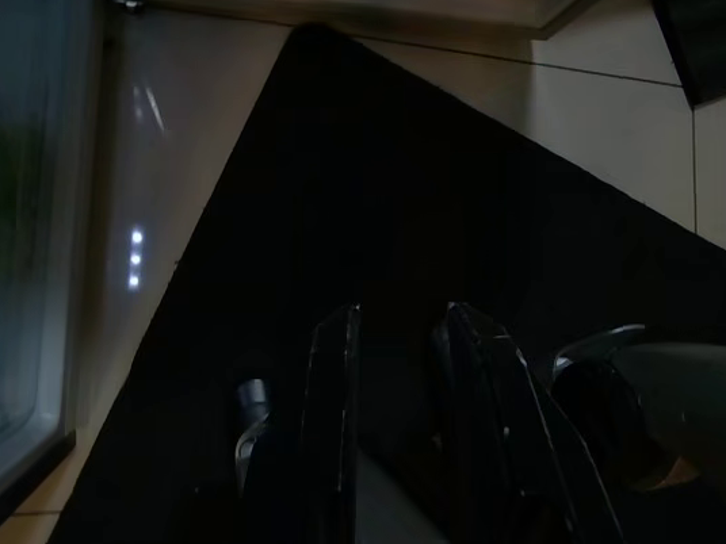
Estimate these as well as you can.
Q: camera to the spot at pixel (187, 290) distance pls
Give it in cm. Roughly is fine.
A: Measured from the camera, the spot at pixel (187, 290) is 61 cm away.
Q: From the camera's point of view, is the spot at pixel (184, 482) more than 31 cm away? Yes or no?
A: yes
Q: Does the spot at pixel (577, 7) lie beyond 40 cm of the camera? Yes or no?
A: yes
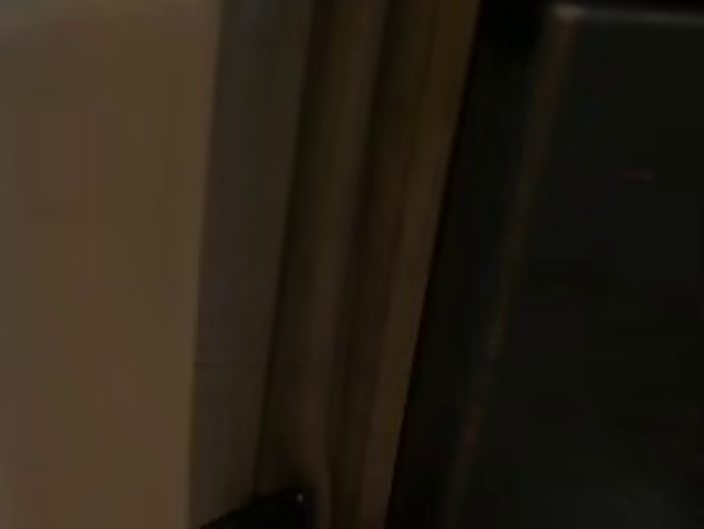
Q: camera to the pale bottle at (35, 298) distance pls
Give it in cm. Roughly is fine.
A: Measured from the camera, the pale bottle at (35, 298) is 11 cm away.
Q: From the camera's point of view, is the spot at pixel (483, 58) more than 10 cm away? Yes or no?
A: no
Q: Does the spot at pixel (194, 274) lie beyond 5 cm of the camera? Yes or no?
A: yes
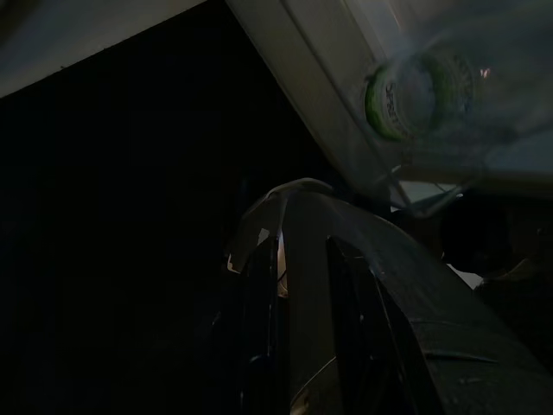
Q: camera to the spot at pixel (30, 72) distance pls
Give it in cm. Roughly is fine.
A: Measured from the camera, the spot at pixel (30, 72) is 50 cm away.
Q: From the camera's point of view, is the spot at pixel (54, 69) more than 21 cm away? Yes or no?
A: yes
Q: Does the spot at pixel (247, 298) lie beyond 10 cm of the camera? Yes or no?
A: no
